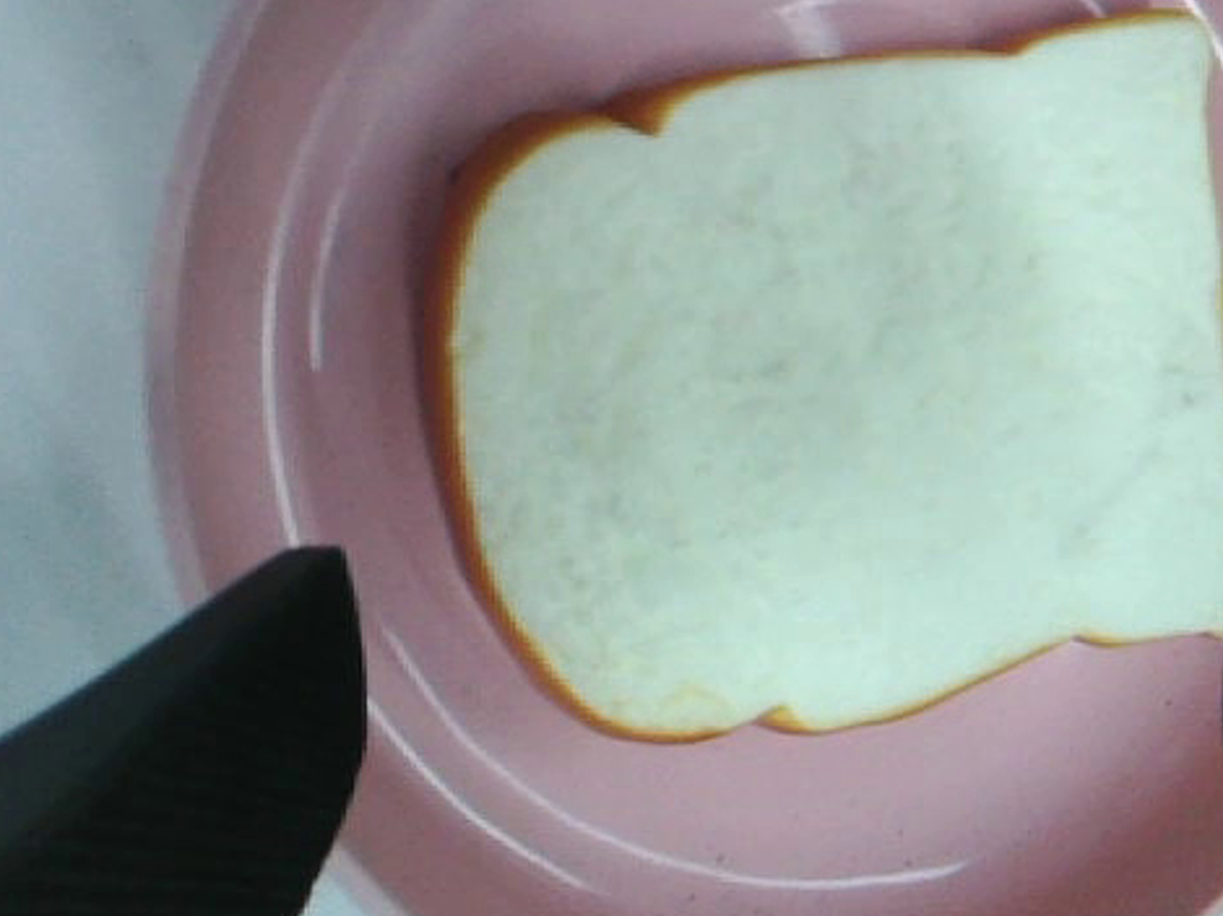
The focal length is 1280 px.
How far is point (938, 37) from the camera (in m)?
0.217
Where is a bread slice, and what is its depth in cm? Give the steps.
Position in the image: (831, 391)
Edge pixels: (797, 67), (890, 713)
Size in the image = √((890 - 797)² + (713 - 67)²) = 653 px
Physical size ≈ 9.8 cm
Distance = focal length × physical size / size in the image = 1280 × 9.8 / 653 = 19.2 cm
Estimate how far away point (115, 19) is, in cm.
17.7
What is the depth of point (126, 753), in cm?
8.2
